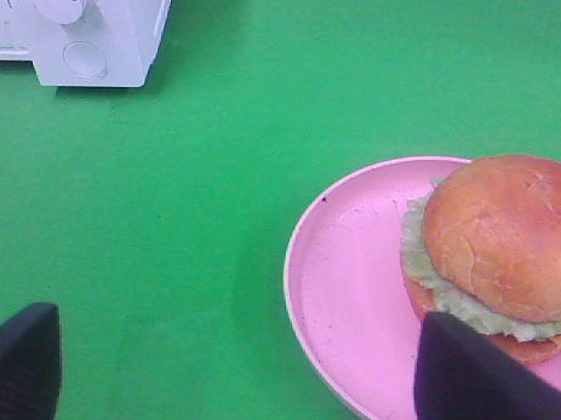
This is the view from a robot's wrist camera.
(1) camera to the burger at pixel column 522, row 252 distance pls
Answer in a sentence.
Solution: The distance between the lens and the burger at pixel column 522, row 252 is 30.6 centimeters.
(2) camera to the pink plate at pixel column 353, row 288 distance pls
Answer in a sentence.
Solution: The distance between the lens and the pink plate at pixel column 353, row 288 is 39.8 centimeters.
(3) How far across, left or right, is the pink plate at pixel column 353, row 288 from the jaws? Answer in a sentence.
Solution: The left-right offset of the pink plate at pixel column 353, row 288 with respect to the end effector is 7.7 centimeters to the right.
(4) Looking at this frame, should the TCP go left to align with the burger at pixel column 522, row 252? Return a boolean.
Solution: False
